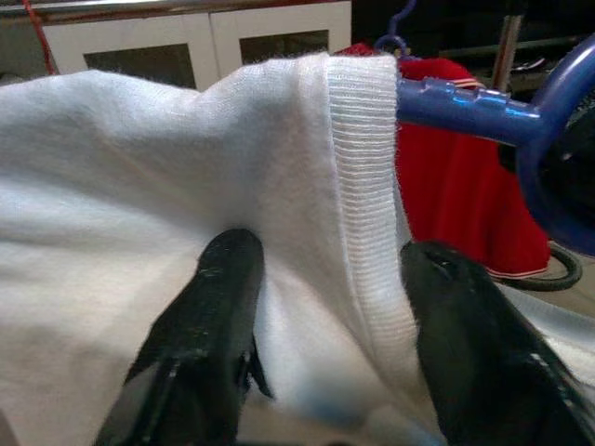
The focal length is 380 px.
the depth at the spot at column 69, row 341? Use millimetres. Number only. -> 108
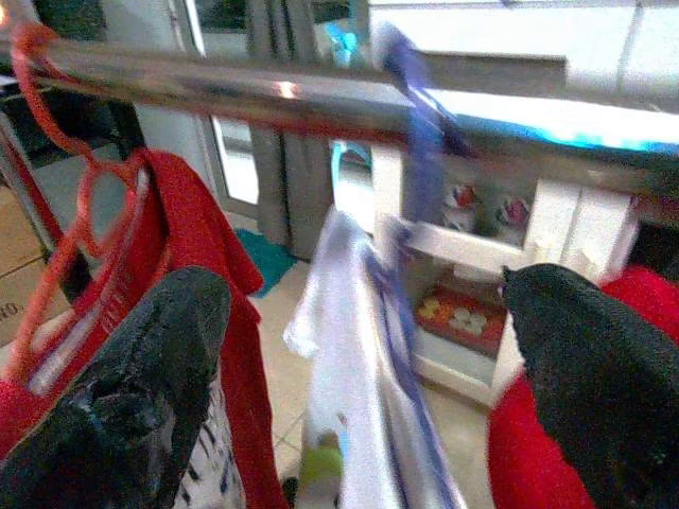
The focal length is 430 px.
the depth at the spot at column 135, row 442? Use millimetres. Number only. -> 61
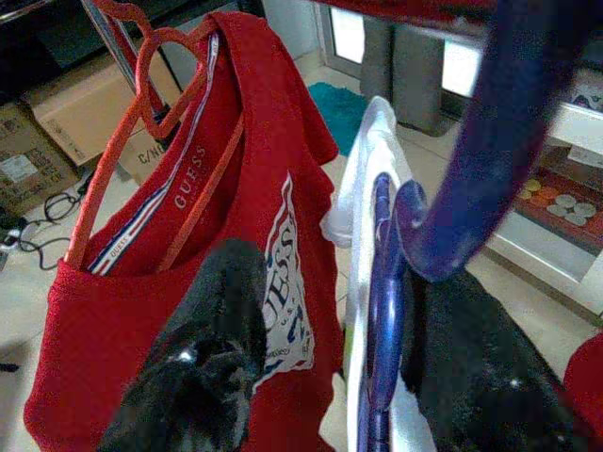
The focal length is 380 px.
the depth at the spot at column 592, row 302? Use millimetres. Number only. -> 773
